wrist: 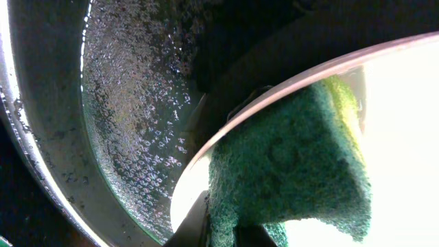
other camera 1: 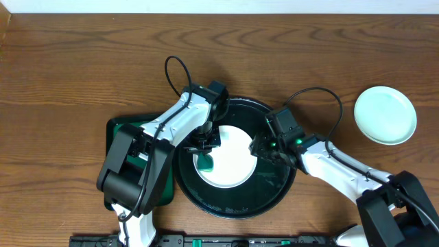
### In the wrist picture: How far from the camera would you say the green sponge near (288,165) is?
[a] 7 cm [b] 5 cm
a

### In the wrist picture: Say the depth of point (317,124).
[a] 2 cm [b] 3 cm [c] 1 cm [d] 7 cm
d

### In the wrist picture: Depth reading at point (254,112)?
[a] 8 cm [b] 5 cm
a

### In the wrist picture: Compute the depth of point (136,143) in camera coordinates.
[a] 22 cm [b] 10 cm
b

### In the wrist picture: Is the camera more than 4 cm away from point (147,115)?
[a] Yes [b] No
a

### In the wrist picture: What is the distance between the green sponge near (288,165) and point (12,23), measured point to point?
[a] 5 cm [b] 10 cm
b

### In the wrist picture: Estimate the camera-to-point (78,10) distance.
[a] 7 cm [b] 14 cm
a

